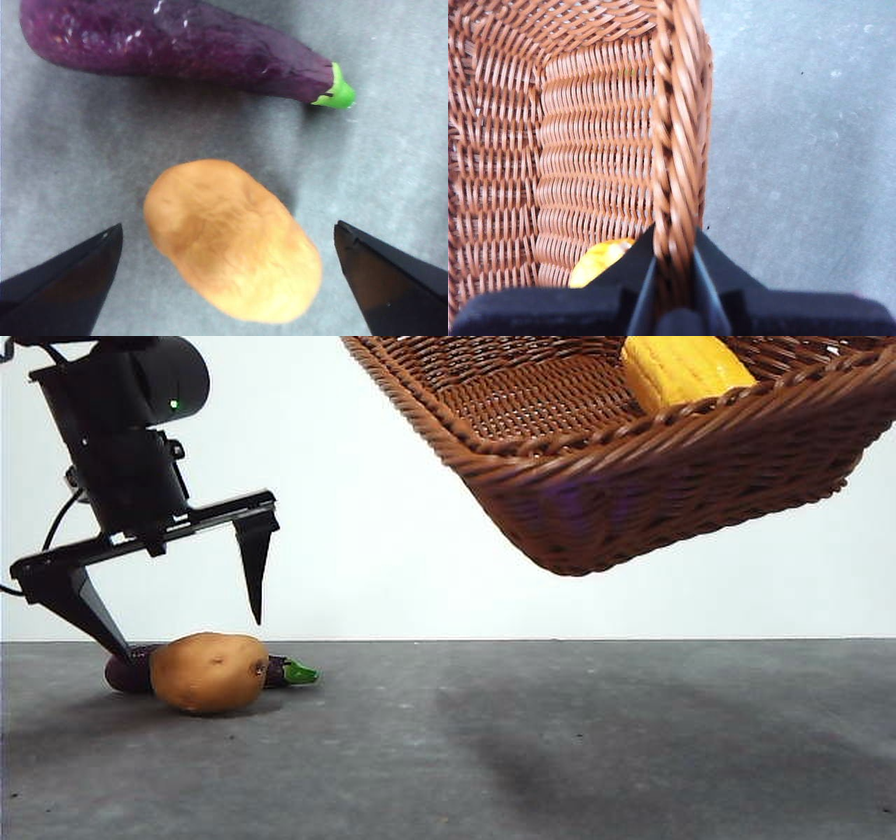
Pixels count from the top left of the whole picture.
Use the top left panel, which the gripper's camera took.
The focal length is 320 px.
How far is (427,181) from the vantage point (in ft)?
0.782

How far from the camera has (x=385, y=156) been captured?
224mm

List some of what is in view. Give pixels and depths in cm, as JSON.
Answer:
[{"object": "potato", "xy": [234, 242], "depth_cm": 13.1}, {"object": "purple eggplant", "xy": [174, 46], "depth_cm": 13.6}]

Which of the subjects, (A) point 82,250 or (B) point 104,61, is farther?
(B) point 104,61

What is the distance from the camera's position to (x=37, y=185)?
0.155m

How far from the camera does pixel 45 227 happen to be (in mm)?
158

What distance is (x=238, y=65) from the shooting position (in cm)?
15.1

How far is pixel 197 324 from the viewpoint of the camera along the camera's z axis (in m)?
0.187

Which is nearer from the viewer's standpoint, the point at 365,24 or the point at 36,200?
the point at 36,200

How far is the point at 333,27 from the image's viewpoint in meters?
0.203

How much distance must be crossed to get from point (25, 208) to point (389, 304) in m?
0.159

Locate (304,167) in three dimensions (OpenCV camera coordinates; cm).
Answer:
(4.8, -0.1, 20.3)

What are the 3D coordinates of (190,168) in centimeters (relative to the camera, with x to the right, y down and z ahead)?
(-1.7, 0.0, 13.6)

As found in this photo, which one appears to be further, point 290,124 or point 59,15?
point 290,124

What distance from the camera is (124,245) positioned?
0.171 m

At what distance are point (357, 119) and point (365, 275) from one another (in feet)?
0.433

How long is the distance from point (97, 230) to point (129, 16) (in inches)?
4.10

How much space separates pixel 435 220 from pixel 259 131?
0.161 m
